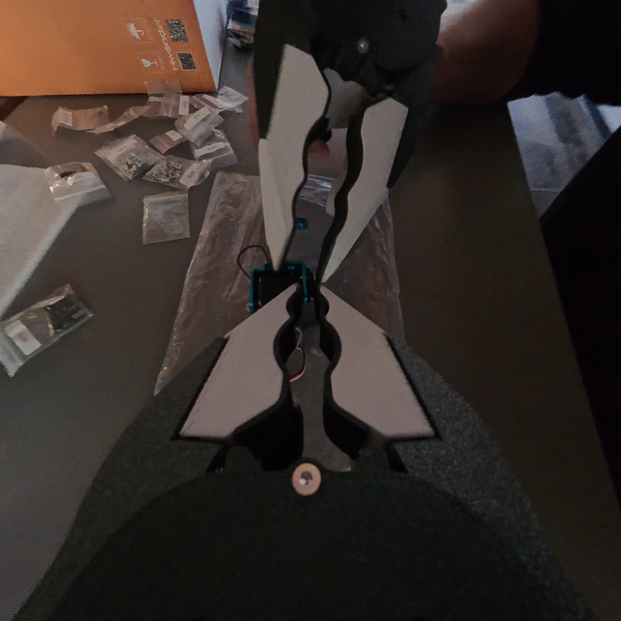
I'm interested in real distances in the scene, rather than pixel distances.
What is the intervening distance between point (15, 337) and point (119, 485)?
21.5 centimetres

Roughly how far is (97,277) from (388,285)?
0.238 metres

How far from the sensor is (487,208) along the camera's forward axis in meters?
0.256

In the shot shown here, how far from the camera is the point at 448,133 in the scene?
30.2 centimetres

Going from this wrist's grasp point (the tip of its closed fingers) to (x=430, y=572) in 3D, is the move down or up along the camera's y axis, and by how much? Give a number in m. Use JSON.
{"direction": "down", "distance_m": 0.055}

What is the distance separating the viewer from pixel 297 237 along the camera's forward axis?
0.769 feet

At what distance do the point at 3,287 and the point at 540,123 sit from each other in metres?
2.396

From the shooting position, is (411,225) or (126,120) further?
(126,120)

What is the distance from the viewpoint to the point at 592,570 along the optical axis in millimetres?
145

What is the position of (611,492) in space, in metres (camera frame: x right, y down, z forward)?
(0.186, 0.113, 0.161)

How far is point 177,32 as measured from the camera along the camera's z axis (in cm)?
26.9

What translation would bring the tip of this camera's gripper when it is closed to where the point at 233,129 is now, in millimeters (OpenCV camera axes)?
(-87, -189, 141)

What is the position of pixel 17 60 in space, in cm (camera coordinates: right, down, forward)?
(-31.5, -26.8, 28.0)

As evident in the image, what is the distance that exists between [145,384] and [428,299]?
0.221m

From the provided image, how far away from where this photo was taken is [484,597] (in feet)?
0.126

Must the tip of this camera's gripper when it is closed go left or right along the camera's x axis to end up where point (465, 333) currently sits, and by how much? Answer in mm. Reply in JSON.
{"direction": "right", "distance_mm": 120}

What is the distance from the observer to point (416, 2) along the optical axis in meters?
0.123

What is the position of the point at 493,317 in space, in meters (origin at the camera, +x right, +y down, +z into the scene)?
(0.146, 0.005, 0.208)

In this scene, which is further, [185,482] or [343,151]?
[343,151]

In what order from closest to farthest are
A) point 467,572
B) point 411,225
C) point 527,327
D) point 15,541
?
point 467,572, point 15,541, point 527,327, point 411,225

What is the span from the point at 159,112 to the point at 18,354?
0.915 feet

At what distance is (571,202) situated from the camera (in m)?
0.234

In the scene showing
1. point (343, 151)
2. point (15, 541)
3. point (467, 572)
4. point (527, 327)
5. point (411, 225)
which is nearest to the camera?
point (467, 572)

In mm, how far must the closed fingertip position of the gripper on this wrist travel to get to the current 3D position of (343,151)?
209

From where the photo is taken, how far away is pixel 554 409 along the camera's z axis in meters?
0.180

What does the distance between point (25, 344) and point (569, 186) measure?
1.550ft

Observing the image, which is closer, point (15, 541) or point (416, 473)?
point (416, 473)
